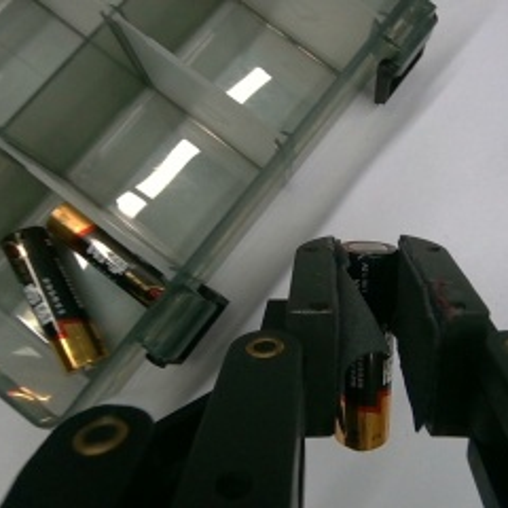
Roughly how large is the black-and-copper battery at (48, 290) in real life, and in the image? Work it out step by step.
Physical size ≈ 4.9 cm
Edge pixels: (19, 232), (88, 368)
Size in the image = sqrt((88 - 19)^2 + (368 - 232)^2) = 153 px
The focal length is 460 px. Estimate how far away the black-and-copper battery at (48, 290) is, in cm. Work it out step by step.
Distance = focal length * physical size / size in the image = 460 * 4.9 / 153 = 14.7 cm
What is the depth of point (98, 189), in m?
0.163
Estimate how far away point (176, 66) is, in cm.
13.1
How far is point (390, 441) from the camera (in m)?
0.160
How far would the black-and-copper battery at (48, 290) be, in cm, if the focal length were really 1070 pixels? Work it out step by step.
Distance = focal length * physical size / size in the image = 1070 * 4.9 / 153 = 34.3 cm
